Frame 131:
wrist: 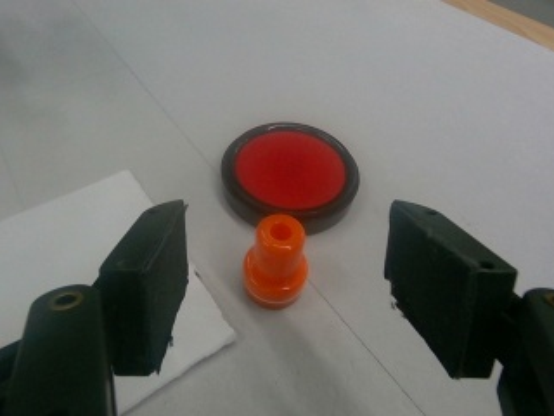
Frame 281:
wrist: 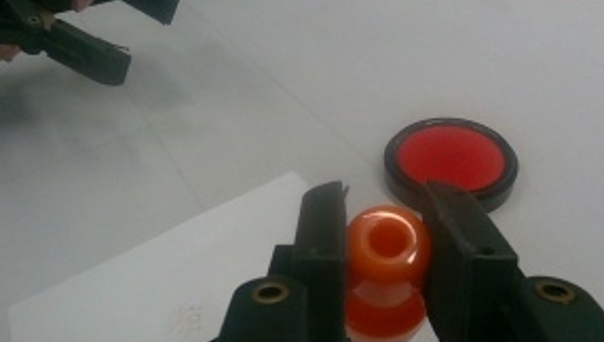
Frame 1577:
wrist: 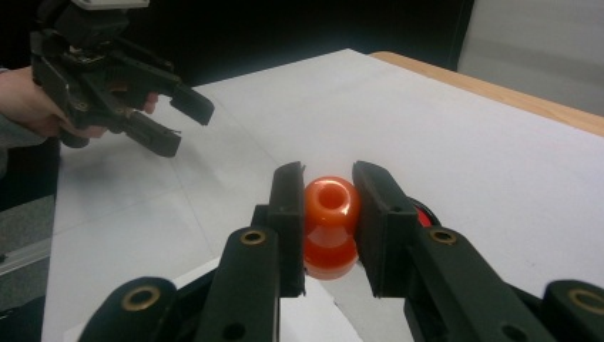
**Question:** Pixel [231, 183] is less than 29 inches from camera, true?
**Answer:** Yes

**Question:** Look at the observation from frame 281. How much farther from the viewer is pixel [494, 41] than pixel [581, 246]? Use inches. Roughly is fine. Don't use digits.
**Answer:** Six inches

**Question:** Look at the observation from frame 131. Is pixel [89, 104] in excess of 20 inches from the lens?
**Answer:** No

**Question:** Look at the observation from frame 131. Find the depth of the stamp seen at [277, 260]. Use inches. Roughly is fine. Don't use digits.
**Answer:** Five inches

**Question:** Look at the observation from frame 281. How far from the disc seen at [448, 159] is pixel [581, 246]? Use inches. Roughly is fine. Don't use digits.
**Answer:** Three inches

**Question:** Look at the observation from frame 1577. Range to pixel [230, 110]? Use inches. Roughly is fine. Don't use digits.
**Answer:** Sixteen inches

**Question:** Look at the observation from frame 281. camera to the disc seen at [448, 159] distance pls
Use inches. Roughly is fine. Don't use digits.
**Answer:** Nine inches

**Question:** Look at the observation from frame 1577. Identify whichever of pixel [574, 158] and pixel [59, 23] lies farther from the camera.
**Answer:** Pixel [574, 158]

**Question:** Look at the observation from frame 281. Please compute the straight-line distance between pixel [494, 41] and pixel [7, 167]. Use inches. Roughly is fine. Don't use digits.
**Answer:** Fourteen inches

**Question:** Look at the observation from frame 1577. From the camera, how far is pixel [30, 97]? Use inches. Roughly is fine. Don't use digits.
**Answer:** Ten inches

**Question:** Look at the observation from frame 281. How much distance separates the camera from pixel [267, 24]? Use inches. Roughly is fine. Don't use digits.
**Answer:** Sixteen inches

